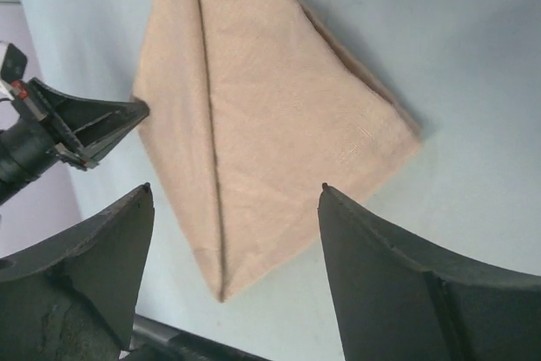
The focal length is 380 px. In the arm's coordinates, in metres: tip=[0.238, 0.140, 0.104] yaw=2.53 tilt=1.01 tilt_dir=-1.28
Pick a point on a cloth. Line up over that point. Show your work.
Cloth: at (275, 121)
Going straight down, the gripper lands at: (369, 148)
Gap right in the picture ≈ -0.072 m
Gap up in the picture ≈ 0.001 m
Picture right, in the arm's axes = (cos(yaw), sin(yaw)) = (cos(2.53), sin(2.53)) = (-0.819, 0.574)
Picture up, in the arm's axes = (-sin(yaw), cos(yaw)) = (-0.574, -0.819)
Move = gap right * picture right + gap up * picture up = -0.072 * (-0.819, 0.574) + 0.001 * (-0.574, -0.819) = (0.058, -0.042) m
Target = tip + move = (0.238, 0.140) + (0.058, -0.042) = (0.296, 0.098) m
Distance to move = sqrt(0.058^2 + (-0.042)^2) = 0.072 m
Lined up before moving (within 0.02 m)? 0.072 >= 0.02, so no
